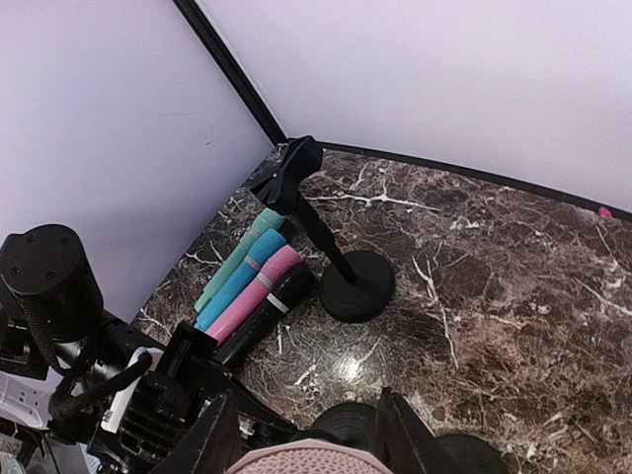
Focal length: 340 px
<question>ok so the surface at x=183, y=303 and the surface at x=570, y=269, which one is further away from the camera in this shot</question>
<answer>surface at x=183, y=303</answer>
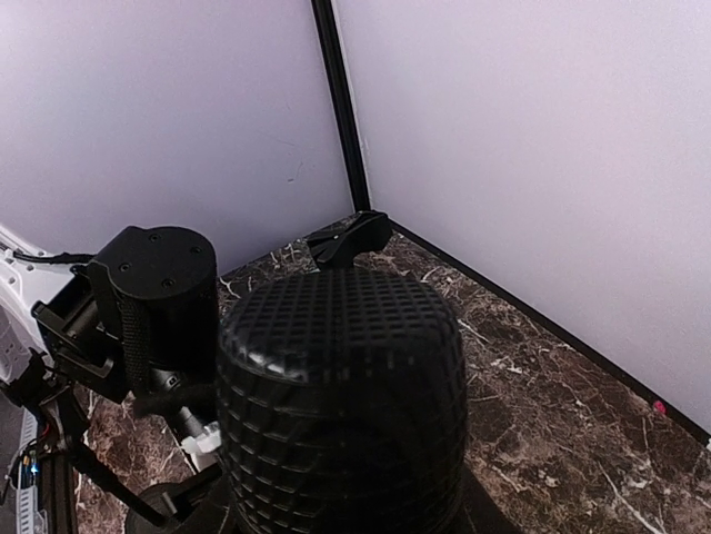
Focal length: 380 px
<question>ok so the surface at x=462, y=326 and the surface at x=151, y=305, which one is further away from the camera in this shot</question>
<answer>surface at x=462, y=326</answer>
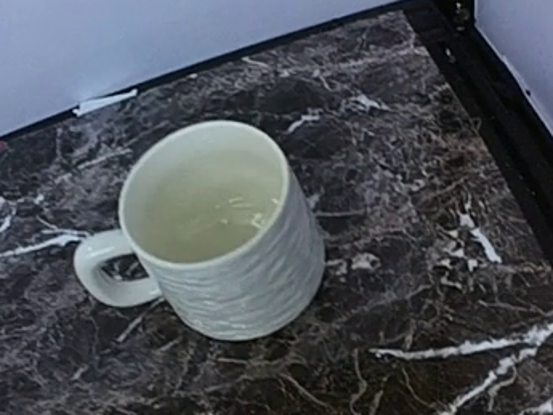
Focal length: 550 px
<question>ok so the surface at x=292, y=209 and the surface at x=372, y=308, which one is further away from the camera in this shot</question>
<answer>surface at x=372, y=308</answer>
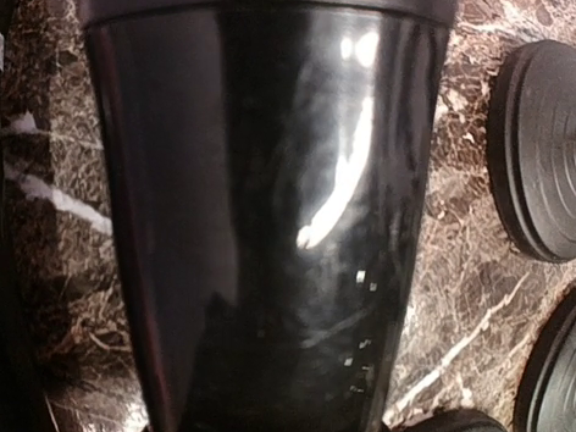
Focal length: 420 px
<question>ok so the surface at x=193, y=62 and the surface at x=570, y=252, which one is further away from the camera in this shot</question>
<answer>surface at x=570, y=252</answer>
